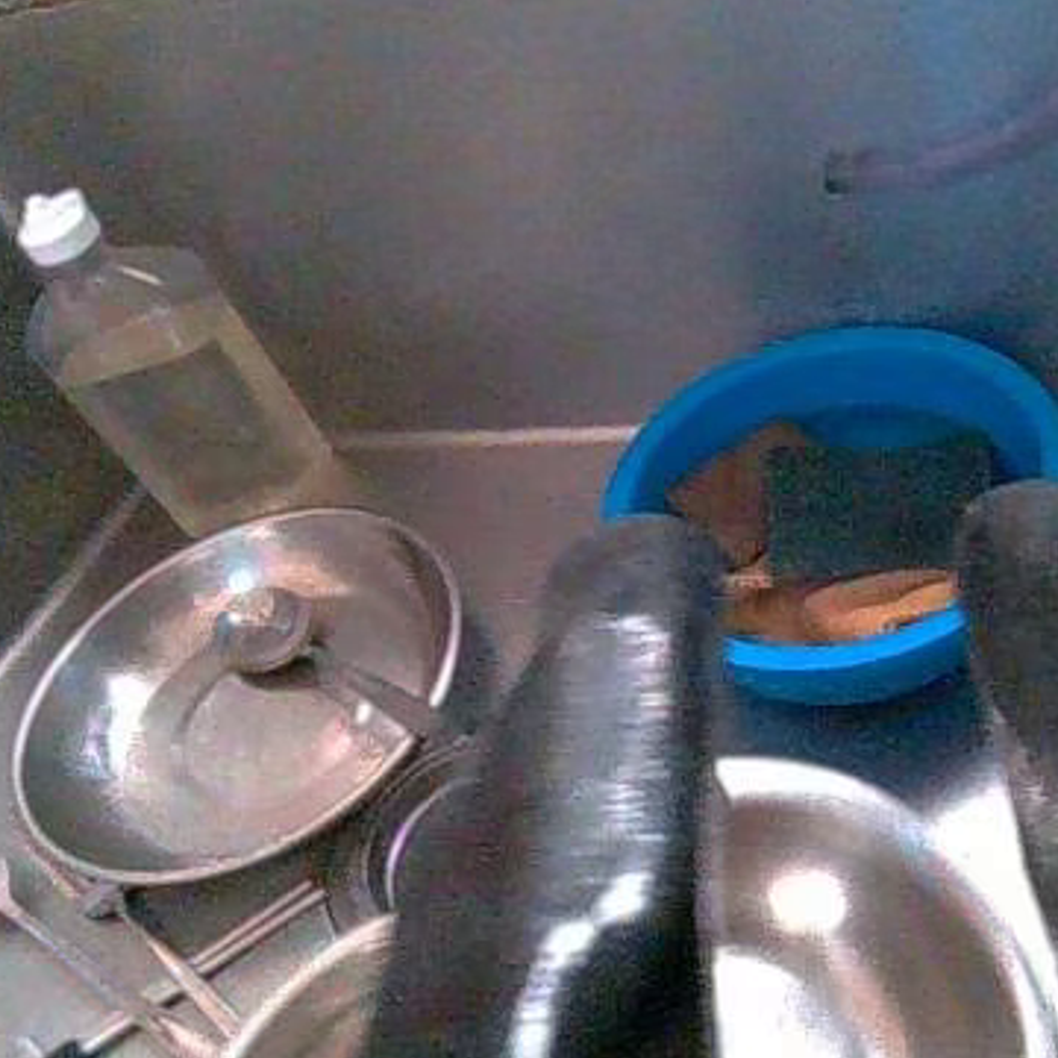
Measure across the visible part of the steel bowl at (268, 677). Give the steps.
Actual span ≈ 17.2 cm
Opposite edges: (33, 834), (441, 562)
Apparent span = sqrt((441 - 33)^2 + (834 - 562)^2) = 490 px
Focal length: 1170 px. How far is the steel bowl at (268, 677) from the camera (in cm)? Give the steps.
Distance from the camera = focal length * actual span / apparent span = 1170 * 17.2 / 490 = 41.1 cm
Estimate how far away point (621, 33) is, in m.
0.369
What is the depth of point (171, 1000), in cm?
38.7
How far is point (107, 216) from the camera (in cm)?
47.8
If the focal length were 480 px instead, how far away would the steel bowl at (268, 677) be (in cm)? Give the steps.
Distance from the camera = focal length * actual span / apparent span = 480 * 17.2 / 490 = 16.8 cm
